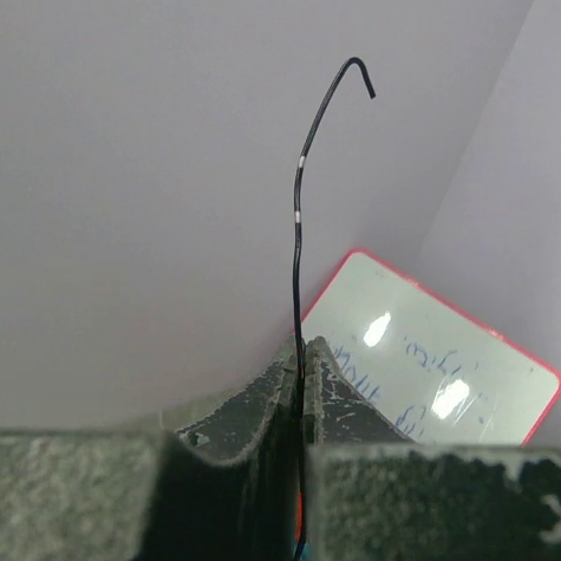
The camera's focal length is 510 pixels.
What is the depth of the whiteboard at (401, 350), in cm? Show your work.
Actual size ≈ 41.2 cm
Endpoints: (319, 296), (530, 435)
Apparent size = √((530 − 319)² + (435 − 296)²) = 253 px
Distance = focal length × actual size / apparent size = 510 × 41.2 / 253 = 83.1 cm
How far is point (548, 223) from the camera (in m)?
0.854
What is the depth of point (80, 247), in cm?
59.0
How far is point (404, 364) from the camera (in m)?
0.852
